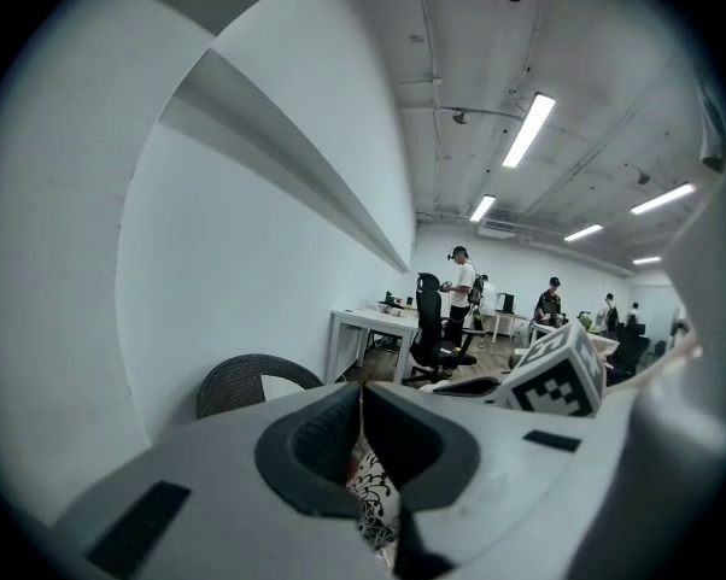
The real-world distance between pixel (287, 362) and the chair seen at (249, 378) is approximately 0.19 m.
Of the chair seen at (249, 378) and pixel (271, 212), the one with the larger depth is pixel (271, 212).
The picture puts pixel (487, 162) at a depth of 2.45 m.
From the viewpoint of this photo, pixel (265, 238) is 0.67 m away.
Along the camera's viewing axis, pixel (504, 228) is 3.99 m out.
Between pixel (407, 123) and pixel (416, 224), the one that lies farther from the camera is pixel (416, 224).
